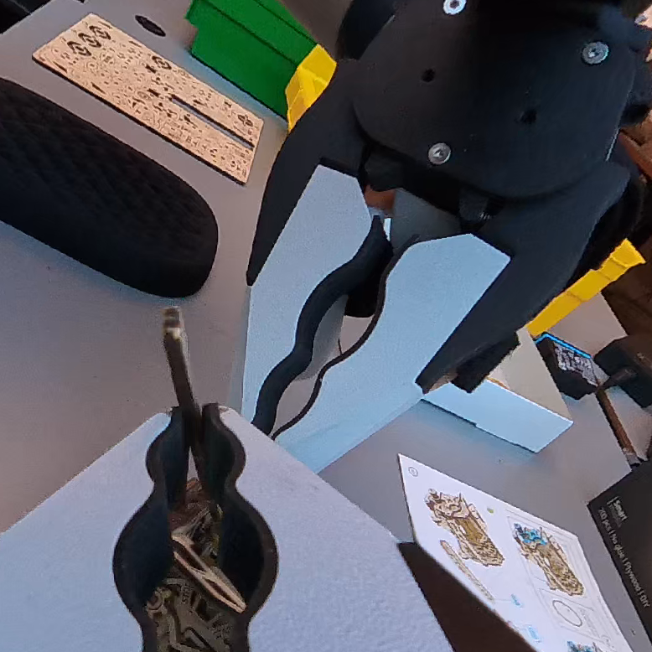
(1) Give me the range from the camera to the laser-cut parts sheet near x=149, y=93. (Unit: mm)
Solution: Approximately 590mm.
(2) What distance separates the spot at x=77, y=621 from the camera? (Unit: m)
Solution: 0.072m from the camera.
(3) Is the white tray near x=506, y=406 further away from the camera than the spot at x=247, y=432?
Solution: yes
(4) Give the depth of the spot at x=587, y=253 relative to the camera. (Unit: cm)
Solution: 25.3cm from the camera.
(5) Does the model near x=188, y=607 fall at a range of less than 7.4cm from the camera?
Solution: no
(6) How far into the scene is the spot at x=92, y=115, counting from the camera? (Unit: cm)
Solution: I'd say 50.3cm.
